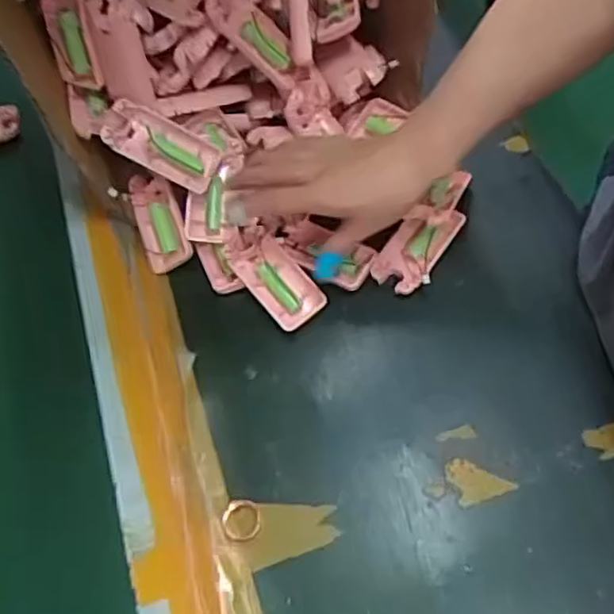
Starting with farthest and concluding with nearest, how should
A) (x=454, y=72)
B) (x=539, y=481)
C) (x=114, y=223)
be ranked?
(x=114, y=223), (x=539, y=481), (x=454, y=72)

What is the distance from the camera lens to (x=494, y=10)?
382mm

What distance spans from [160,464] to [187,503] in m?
0.035

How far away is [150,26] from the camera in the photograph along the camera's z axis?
50.3cm

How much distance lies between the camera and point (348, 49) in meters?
0.542

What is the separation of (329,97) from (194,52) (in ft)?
0.404

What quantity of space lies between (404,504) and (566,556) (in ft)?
0.365

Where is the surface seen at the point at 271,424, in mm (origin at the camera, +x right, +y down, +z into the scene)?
(-28, 93, 500)

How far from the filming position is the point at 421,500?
0.452 meters

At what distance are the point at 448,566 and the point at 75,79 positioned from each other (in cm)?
48.8

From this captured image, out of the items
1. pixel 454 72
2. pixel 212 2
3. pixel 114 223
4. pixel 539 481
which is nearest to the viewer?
pixel 454 72

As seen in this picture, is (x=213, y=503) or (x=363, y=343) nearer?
(x=213, y=503)

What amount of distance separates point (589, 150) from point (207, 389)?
24.05 inches

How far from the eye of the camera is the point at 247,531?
44.9 centimetres

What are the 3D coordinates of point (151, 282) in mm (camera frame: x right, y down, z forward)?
(-136, -21, 551)

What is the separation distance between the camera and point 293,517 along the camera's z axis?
1.491ft

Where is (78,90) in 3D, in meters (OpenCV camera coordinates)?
(-0.197, -0.187, 0.542)

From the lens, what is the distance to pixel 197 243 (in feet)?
1.793

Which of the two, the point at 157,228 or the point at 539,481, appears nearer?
the point at 539,481

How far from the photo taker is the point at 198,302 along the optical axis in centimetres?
54.9

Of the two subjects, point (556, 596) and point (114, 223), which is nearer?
point (556, 596)

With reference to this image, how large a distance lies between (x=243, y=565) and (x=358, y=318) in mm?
212

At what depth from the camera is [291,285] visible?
528mm
